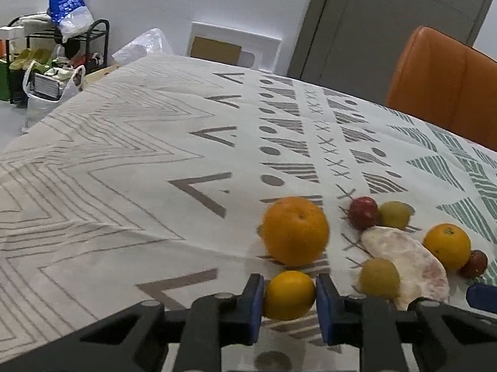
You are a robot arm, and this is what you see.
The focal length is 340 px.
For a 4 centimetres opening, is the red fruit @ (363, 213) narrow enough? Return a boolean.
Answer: true
